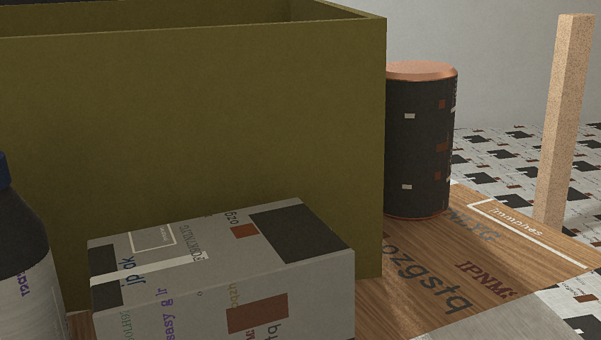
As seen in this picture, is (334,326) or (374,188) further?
(374,188)

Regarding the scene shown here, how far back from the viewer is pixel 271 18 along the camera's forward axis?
664mm

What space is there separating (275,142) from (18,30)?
47.8 cm

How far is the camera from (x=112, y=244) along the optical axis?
0.258m

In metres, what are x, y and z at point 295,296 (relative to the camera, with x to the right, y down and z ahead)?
(-0.002, 0.058, 0.239)

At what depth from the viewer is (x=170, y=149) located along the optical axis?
0.304 metres

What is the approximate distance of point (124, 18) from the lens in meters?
0.640

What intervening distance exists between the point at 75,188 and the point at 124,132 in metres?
0.045

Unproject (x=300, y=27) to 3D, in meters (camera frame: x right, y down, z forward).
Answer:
(0.000, -0.079, 0.289)

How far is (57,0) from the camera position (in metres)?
0.878

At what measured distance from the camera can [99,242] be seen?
261mm

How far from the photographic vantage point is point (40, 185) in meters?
0.301

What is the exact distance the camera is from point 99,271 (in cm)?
23.5

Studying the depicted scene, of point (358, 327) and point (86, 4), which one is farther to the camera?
point (86, 4)

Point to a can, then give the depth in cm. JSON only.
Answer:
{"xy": [418, 138], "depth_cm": 40.0}

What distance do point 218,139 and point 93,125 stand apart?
7.0cm

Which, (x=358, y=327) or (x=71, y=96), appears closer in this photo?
(x=71, y=96)

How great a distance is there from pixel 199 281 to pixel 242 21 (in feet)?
1.628
